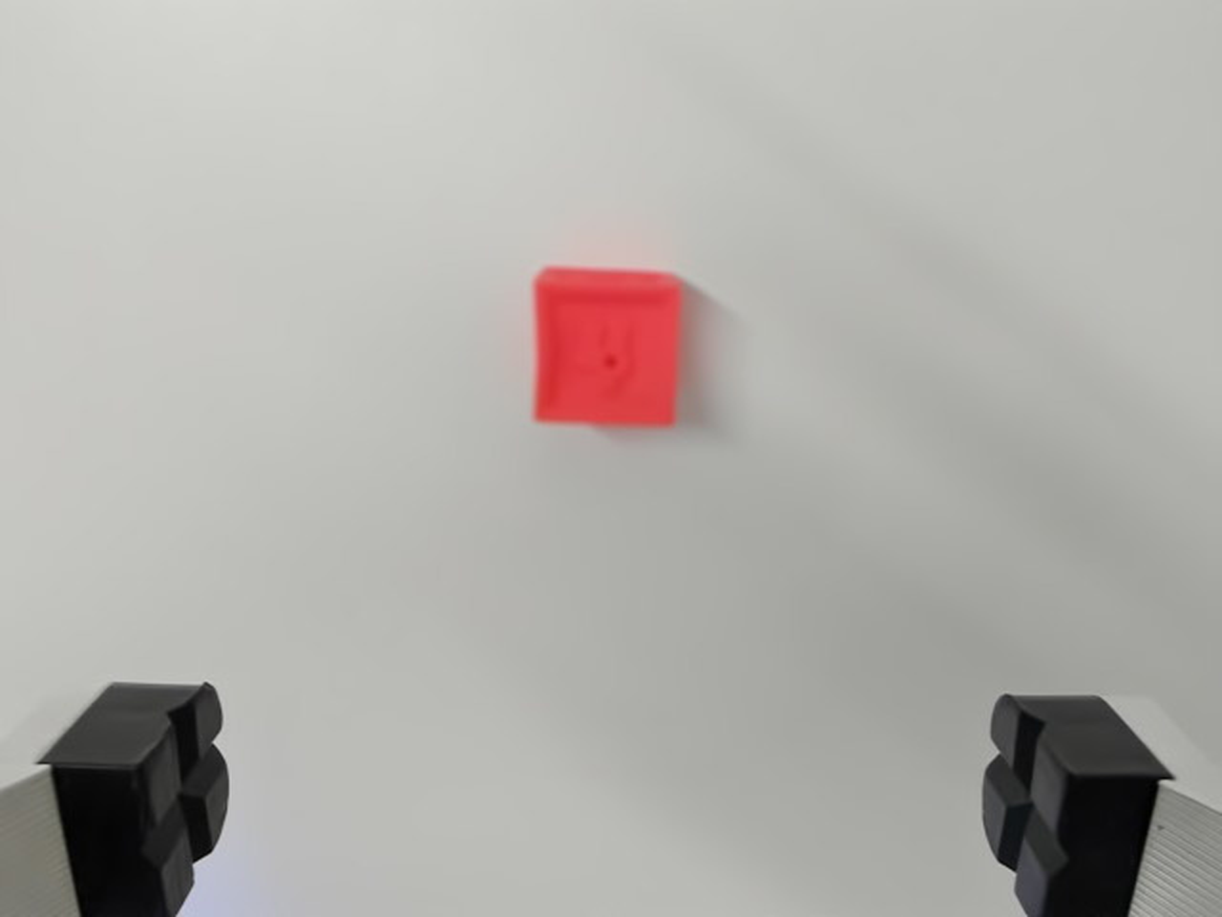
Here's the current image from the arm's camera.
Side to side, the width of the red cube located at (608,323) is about 5 cm.
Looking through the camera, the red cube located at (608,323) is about 36 cm away.
